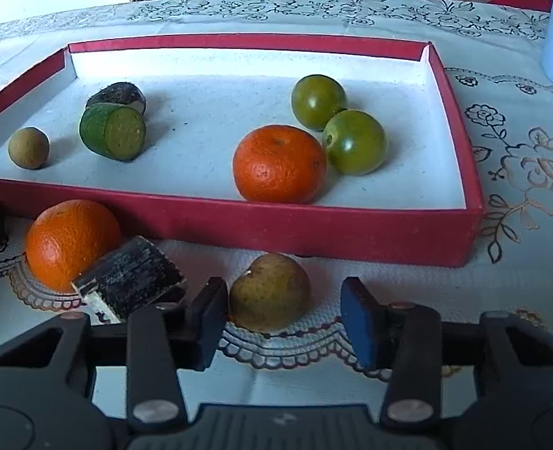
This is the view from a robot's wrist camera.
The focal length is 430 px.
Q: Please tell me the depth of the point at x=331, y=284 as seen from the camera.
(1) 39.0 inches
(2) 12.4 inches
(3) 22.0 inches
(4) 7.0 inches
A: 4
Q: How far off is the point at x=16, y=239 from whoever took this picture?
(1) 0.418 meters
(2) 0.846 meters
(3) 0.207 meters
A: 3
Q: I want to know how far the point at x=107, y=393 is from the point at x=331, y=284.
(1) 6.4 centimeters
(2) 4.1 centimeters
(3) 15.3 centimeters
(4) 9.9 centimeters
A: 4
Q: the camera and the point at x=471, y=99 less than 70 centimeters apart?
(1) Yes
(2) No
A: 1
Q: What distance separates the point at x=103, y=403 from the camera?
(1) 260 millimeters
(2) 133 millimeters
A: 2
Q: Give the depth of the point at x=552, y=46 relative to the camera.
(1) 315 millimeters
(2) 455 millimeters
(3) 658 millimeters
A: 1
